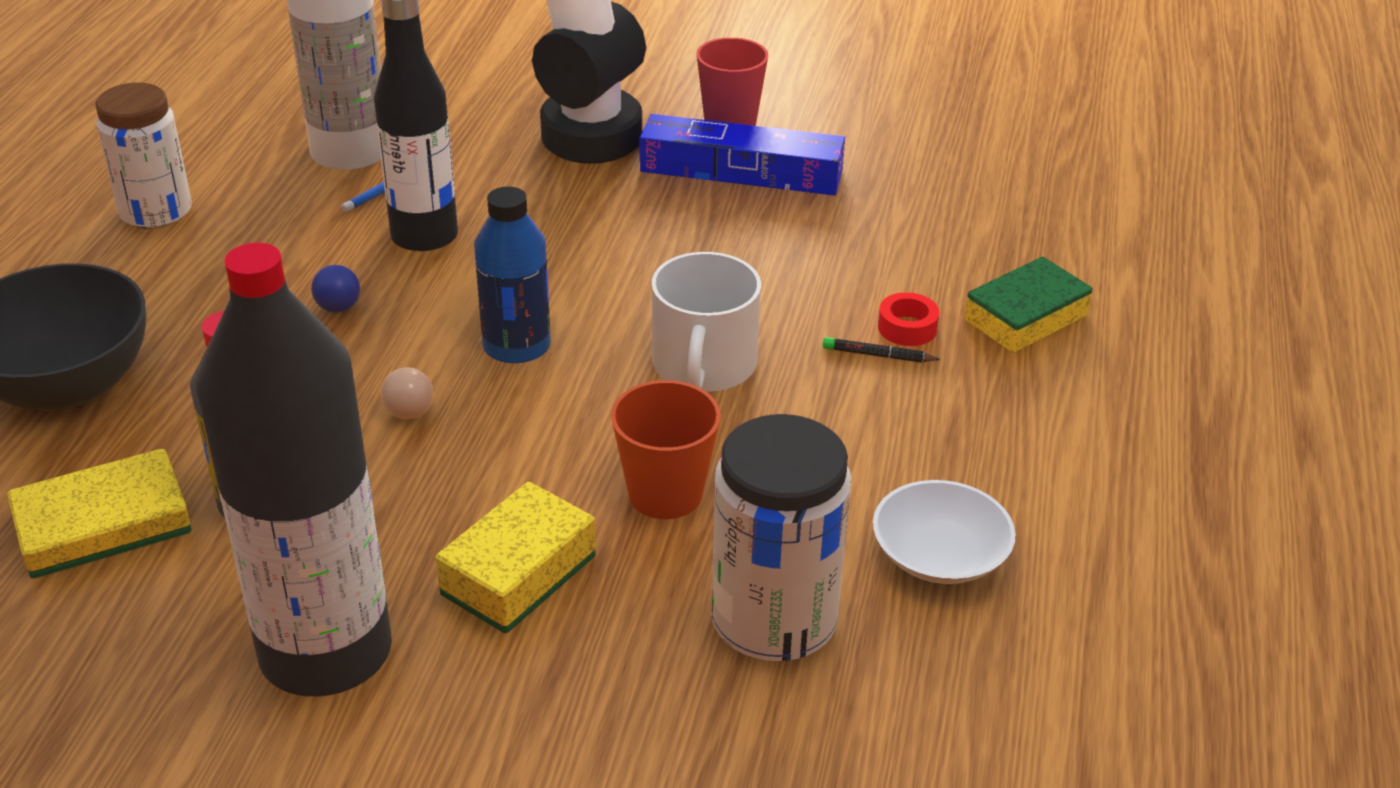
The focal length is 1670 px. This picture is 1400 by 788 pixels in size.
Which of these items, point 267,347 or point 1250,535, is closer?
point 267,347

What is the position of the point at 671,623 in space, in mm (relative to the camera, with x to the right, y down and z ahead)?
(-19, 155, 1125)

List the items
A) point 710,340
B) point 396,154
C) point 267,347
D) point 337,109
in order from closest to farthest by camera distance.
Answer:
point 267,347, point 710,340, point 396,154, point 337,109

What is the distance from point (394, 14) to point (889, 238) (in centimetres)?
47.2

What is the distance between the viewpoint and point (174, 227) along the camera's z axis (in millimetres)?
1485

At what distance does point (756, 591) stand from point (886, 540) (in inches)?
5.90

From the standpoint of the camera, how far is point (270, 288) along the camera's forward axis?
90.7cm

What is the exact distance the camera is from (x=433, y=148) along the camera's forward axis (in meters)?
1.405

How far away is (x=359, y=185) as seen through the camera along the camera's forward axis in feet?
5.065

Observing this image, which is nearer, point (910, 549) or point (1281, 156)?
point (910, 549)

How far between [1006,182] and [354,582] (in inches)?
31.51

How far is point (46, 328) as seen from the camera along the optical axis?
1338 mm

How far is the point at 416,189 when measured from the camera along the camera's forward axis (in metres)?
1.422

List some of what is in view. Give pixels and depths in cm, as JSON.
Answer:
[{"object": "box", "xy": [742, 154], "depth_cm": 153.5}, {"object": "sponge", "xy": [98, 513], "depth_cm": 116.2}]

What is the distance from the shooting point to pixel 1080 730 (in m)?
1.059

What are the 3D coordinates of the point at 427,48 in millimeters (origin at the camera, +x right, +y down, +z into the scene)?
(-287, -364, 1753)

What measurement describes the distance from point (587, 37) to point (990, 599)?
2.181 feet

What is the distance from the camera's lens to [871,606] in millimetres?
1140
